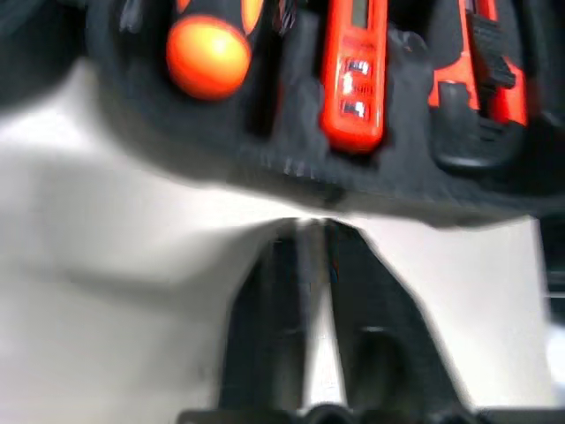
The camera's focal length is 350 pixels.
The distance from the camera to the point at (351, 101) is 0.093 m.
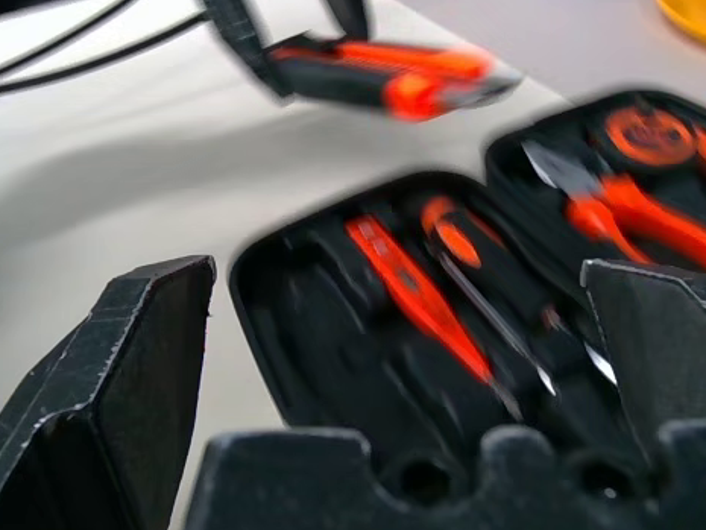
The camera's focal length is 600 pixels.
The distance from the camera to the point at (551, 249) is 0.274 m.
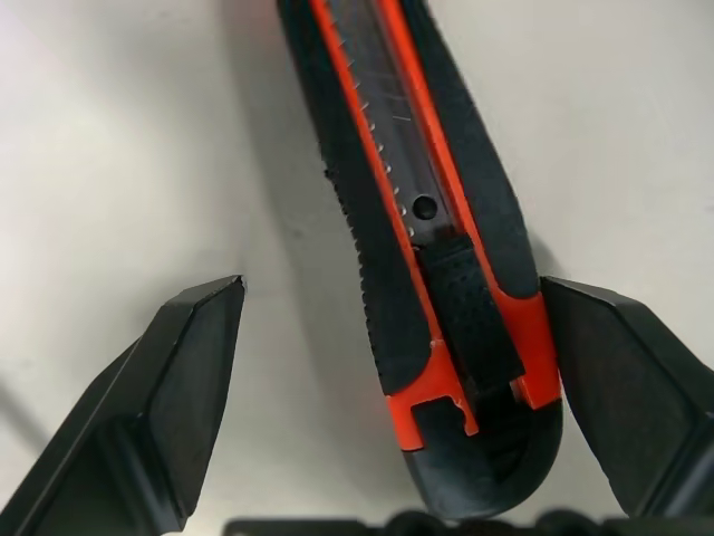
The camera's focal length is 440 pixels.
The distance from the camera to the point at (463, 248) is 0.088 m.
